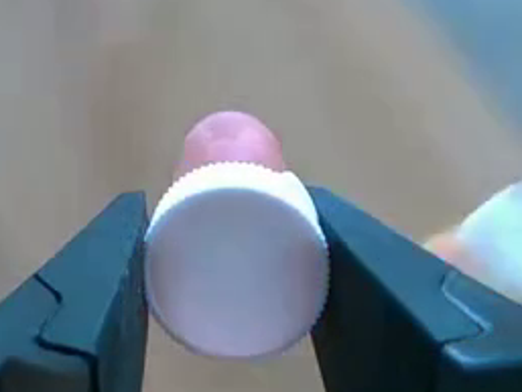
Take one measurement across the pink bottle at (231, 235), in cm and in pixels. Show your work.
Actual span ≈ 2.4 cm
Opposite edges: (145, 235), (321, 235)
Span in pixels = 321 - 145 = 176 px
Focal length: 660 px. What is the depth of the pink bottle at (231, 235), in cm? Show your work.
Distance = focal length * actual span / span in pixels = 660 * 2.4 / 176 = 9.0 cm
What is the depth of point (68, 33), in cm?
27.6
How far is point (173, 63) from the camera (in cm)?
27.3
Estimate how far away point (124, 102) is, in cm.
26.4
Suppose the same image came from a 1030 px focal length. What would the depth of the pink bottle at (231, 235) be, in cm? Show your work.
Distance = focal length * actual span / span in pixels = 1030 * 2.4 / 176 = 14.0 cm
